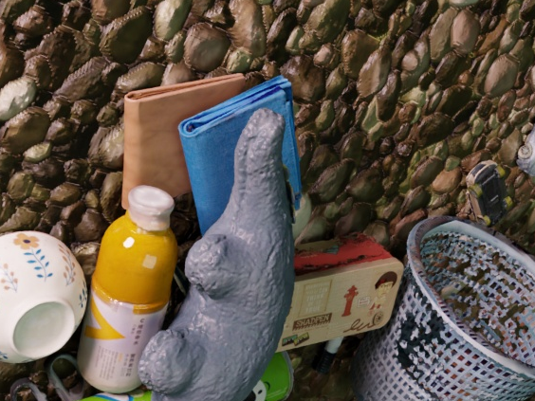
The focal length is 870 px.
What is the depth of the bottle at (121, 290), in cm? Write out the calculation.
Edges: (150, 185), (111, 393)
Real span ≈ 17.9 cm
Span in the image = √((150 - 111)² + (393 - 185)²) = 212 px
Depth = focal length × real span / span in the image = 870 × 17.9 / 212 = 73.5 cm
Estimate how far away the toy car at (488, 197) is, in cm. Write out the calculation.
Edges: (488, 160), (488, 227)
Real span ≈ 7.5 cm
Span in the image = 227 - 160 = 67 px
Depth = focal length × real span / span in the image = 870 × 7.5 / 67 = 97.4 cm
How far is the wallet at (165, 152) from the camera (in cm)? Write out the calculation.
Edges: (242, 74), (124, 208)
Real span ≈ 14.8 cm
Span in the image = √((242 - 124)² + (208 - 74)²) = 179 px
Depth = focal length × real span / span in the image = 870 × 14.8 / 179 = 71.9 cm
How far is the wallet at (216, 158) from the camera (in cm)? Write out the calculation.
Edges: (269, 79), (296, 208)
Real span ≈ 11.2 cm
Span in the image = √((296 - 269)² + (208 - 79)²) = 132 px
Depth = focal length × real span / span in the image = 870 × 11.2 / 132 = 73.8 cm
